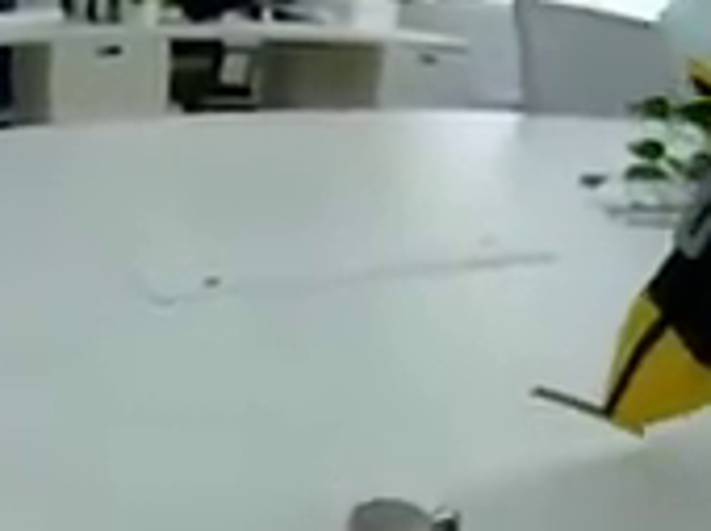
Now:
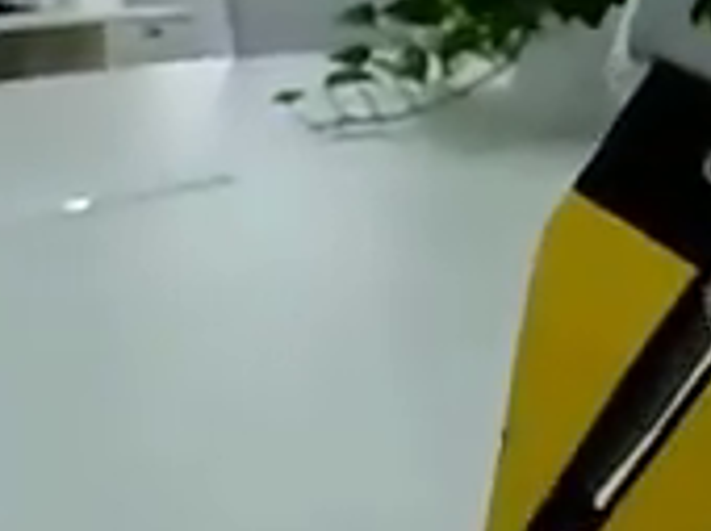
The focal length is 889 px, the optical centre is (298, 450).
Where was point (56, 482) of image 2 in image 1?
[472, 497]
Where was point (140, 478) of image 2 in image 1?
[529, 503]
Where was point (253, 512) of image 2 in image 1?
out of view
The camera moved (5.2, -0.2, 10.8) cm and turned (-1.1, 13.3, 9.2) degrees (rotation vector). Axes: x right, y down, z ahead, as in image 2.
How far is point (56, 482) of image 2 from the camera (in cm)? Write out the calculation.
Same point in image 1: (472, 497)
Lens distortion: small
With the camera's turn undone = (472, 497) rotated by (1.1, -13.3, -9.2) degrees = (268, 468)
Disparity in x = 268 - 56 = 212 px
Pixels from centre = 268 - 298 = -30 px
Depth = (focal length · move right - pixels from centre · move ahead) / disparity = (889 · 5.2 - (-30) · 10.8) / 212 = (4622.8 - (-324)) / 212 = 4946.8 / 212 = 23.3 cm
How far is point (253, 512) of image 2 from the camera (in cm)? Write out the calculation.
Same point in image 1: out of view, so can't triangulate
Depth ≈ 21.6 cm
